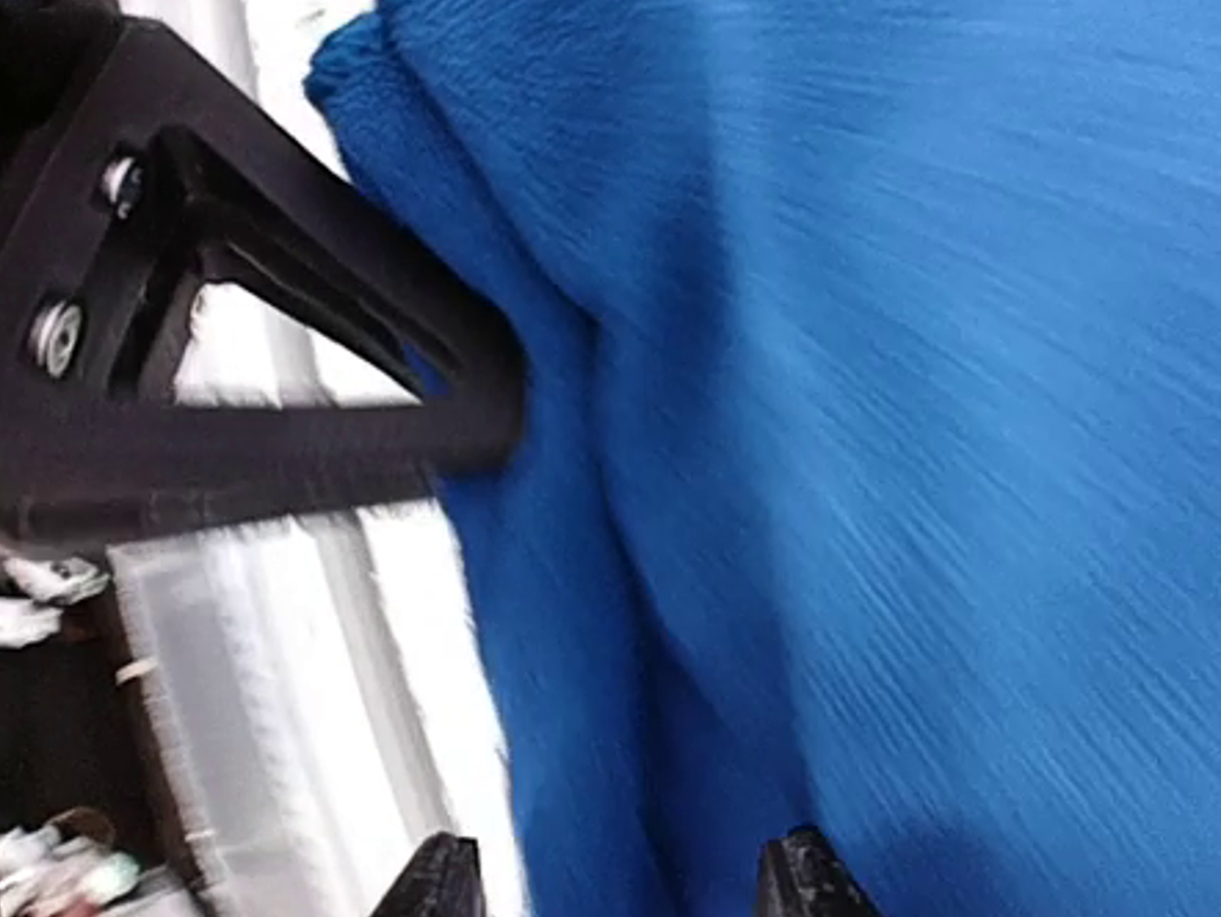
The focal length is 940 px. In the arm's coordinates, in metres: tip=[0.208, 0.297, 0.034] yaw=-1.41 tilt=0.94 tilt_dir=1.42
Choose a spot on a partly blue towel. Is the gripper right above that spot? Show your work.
Partly blue towel: pixel (948, 133)
Spot straight below the gripper: (765, 791)
Offset right in the picture ≈ 0.017 m
Offset up in the picture ≈ 0.076 m
Picture right, in the arm's axes = (cos(yaw), sin(yaw)) = (cos(-1.41), sin(-1.41)) = (0.160, -0.987)
Picture up, in the arm's axes = (-sin(yaw), cos(yaw)) = (0.987, 0.160)
Move = offset right · picture right + offset up · picture up = 0.017 · (0.160, -0.987) + 0.076 · (0.987, 0.160) = (0.078, -0.005) m
Goal = tip + move = (0.208, 0.297) + (0.078, -0.005) = (0.286, 0.292) m
Distance to move = √(0.078² + (-0.005)²) = 0.078 m
Lined up (within 0.02 m)? 0.078 ≥ 0.02, so no
